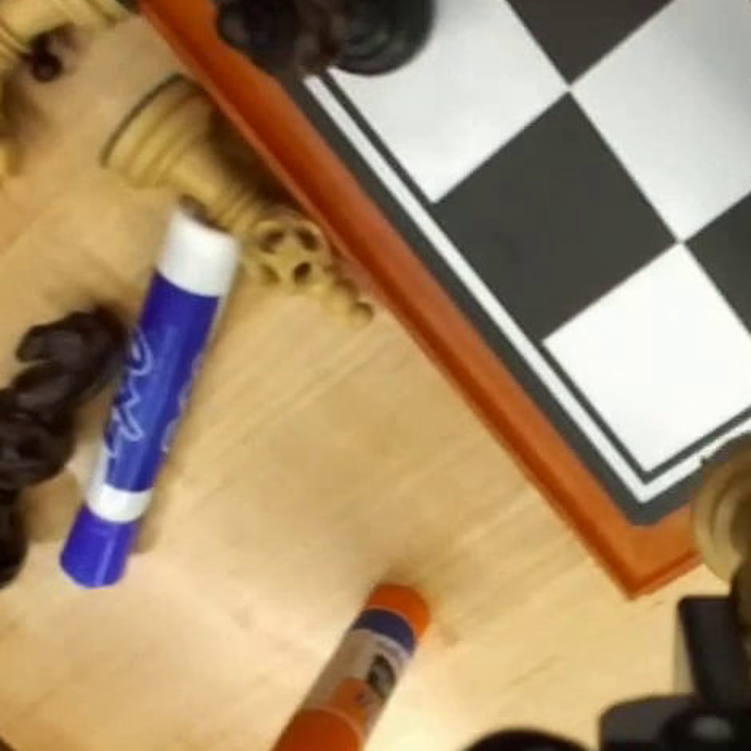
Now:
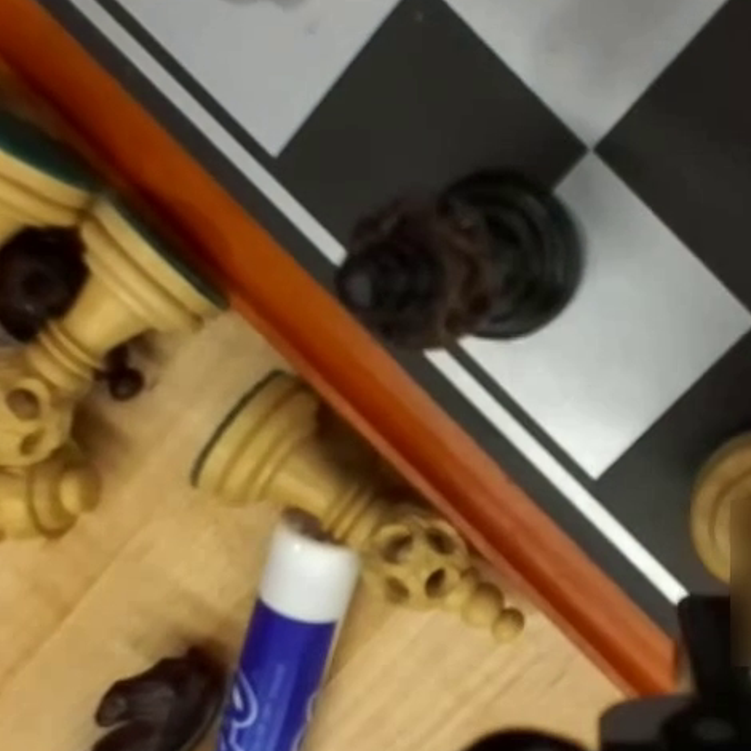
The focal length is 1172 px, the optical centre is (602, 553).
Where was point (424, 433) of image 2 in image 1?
[299, 146]
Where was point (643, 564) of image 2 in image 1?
[468, 280]
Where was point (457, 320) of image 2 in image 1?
[313, 60]
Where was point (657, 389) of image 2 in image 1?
[488, 133]
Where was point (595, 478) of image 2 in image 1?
[433, 202]
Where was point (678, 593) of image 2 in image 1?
[492, 304]
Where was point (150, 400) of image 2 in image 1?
[69, 85]
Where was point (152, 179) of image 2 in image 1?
out of view
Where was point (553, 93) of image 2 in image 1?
out of view
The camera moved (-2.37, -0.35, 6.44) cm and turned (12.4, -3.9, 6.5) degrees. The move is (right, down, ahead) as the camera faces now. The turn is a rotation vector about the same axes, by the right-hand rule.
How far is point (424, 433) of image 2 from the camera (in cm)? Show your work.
Match in image 1: (299, 146)
Lens distortion: small
With the camera's turn undone = (299, 146) rotated by (-12.4, 3.9, -6.5) degrees = (367, 448)
Disparity in x = 367 - 424 = -57 px
Pixels from centre = 367 - 602 = -235 px
Depth = (focal length * move right - pixels from centre * move ahead) / disparity = (1172 * (-2.37) - (-235) * 6.44) / (-57) = (-2777.64 - (-1513.4)) / (-57) = -1264.24 / (-57) = 22.2 cm
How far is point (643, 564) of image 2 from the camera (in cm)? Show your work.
Match in image 1: (468, 280)
Lens distortion: small
With the camera's turn undone = (468, 280) rotated by (-12.4, 3.9, -6.5) degrees = (536, 551)
Disparity in x = 536 - 643 = -107 px
Pixels from centre = 536 - 602 = -66 px
Depth = (focal length * move right - pixels from centre * move ahead) / disparity = (1172 * (-2.37) - (-66) * 6.44) / (-107) = (-2777.64 - (-425.04)) / (-107) = -2352.6 / (-107) = 22.0 cm
